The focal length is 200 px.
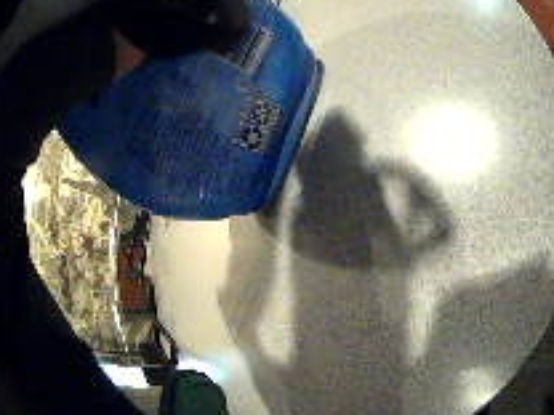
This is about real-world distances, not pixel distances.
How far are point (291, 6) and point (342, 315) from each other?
0.835 ft

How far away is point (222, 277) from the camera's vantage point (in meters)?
0.15

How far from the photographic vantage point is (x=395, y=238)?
0.189ft

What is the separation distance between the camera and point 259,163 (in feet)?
0.30

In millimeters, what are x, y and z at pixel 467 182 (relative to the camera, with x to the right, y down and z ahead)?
(53, -4, 40)

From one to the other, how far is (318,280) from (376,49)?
0.11 meters

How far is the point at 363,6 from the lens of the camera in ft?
0.23

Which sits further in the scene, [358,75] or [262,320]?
[262,320]

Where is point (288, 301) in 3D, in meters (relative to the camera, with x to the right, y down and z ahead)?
(0.004, 0.044, 0.093)

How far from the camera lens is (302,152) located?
0.09 m

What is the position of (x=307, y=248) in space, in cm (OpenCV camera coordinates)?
(1.2, 1.8, 8.7)

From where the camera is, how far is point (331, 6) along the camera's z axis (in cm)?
9.3

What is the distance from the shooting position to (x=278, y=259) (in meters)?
0.10

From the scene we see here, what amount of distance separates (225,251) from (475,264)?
14.0 cm

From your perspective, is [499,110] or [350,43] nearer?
[499,110]

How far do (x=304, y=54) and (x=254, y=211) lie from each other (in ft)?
0.27

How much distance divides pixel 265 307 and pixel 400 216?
3.31 inches

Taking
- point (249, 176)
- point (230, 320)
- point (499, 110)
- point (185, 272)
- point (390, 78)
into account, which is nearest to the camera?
point (499, 110)

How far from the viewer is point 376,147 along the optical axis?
6.4 centimetres

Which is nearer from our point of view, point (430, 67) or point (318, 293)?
point (430, 67)

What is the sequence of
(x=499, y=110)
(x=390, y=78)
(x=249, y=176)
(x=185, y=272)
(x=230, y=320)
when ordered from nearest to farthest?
1. (x=499, y=110)
2. (x=390, y=78)
3. (x=249, y=176)
4. (x=230, y=320)
5. (x=185, y=272)

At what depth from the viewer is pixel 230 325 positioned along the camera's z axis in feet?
0.44

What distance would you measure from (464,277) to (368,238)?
0.03 meters
